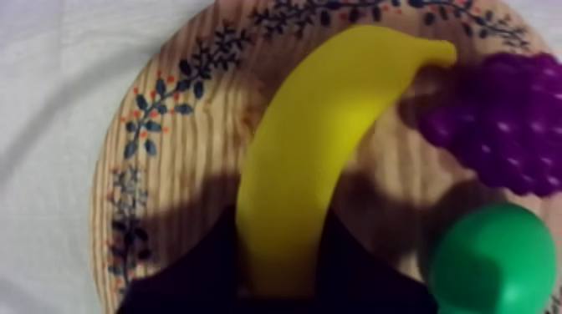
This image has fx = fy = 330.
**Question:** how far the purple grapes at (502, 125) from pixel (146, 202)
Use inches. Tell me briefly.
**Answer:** Best guess: 6 inches.

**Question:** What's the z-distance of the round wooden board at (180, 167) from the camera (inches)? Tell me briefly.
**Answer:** Depth: 5 inches.

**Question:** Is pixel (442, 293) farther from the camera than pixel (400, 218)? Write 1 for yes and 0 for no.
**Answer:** 0

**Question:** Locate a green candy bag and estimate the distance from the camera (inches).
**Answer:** There isn't a green candy bag in this view.

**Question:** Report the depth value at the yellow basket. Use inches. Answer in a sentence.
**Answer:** I can't spot any yellow basket.

